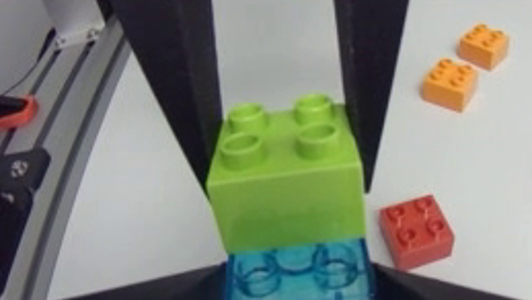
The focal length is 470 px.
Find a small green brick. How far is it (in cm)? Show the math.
Pixel: (286, 190)
Edges: (205, 182), (360, 163)
Size in the image = sqrt((360 - 205)**2 + (182 - 163)**2) = 156 px
Physical size ~ 3.1 cm
Distance = focal length * physical size / size in the image = 470 * 3.1 / 156 = 9.3 cm
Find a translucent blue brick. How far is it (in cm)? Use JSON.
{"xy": [298, 288], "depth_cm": 9.4}
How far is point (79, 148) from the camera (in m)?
0.328
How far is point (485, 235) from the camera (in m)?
0.250
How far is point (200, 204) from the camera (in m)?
0.295
